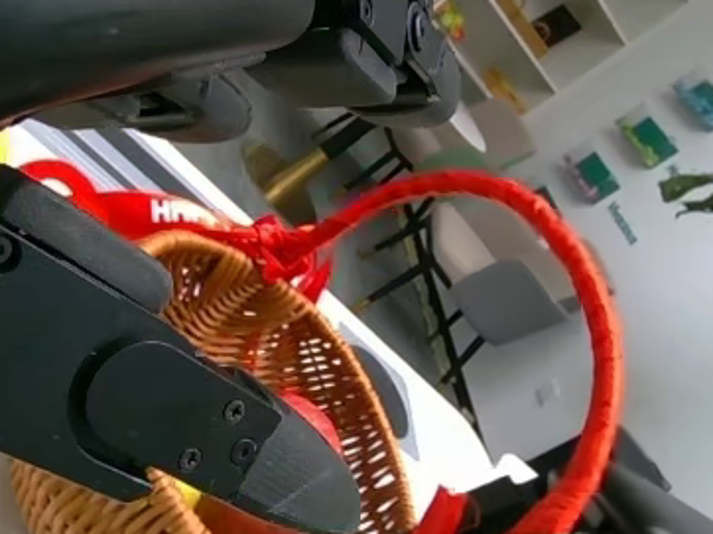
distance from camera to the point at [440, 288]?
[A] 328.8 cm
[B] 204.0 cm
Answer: [A]
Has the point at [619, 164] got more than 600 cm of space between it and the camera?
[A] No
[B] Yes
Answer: [A]
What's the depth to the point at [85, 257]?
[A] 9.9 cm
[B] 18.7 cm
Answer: [A]
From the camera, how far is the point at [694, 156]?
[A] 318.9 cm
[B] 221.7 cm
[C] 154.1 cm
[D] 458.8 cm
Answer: [A]
